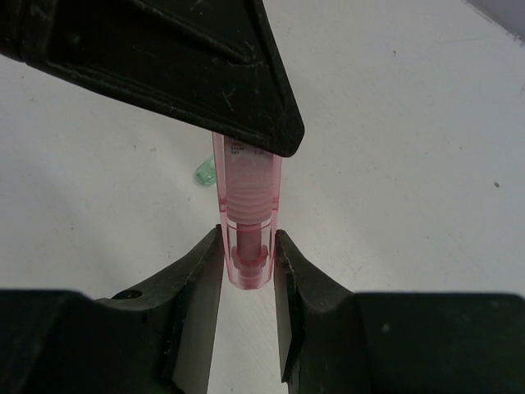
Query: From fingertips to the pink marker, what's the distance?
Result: 2.6 centimeters
